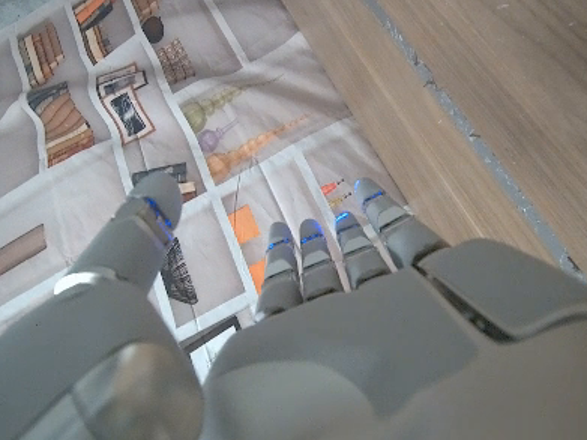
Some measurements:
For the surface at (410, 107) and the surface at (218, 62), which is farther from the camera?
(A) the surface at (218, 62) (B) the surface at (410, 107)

(A) the surface at (218, 62)

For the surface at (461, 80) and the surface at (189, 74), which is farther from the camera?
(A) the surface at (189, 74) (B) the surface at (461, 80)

(A) the surface at (189, 74)

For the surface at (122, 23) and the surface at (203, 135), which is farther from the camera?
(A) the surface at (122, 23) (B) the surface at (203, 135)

(A) the surface at (122, 23)

